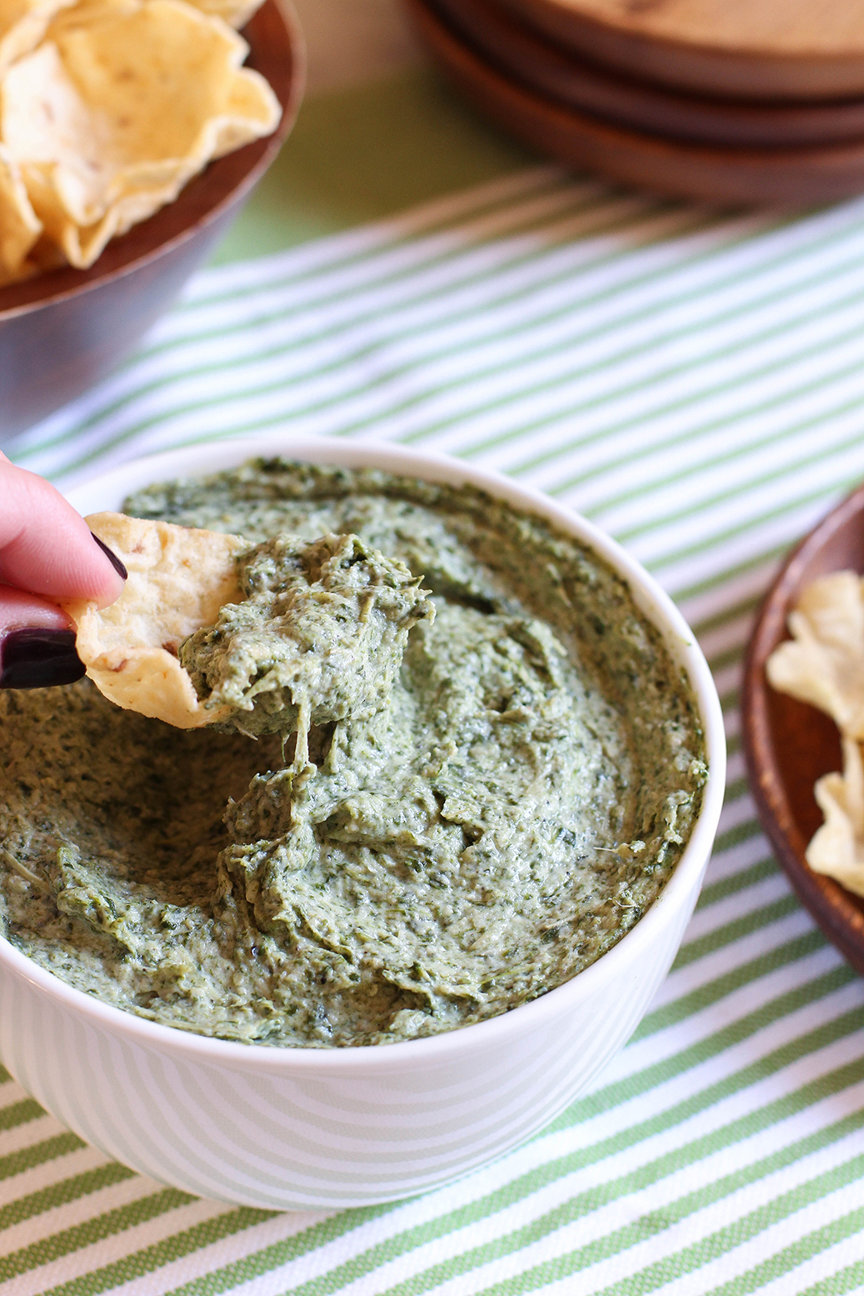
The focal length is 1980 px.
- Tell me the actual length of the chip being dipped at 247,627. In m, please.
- 0.057m
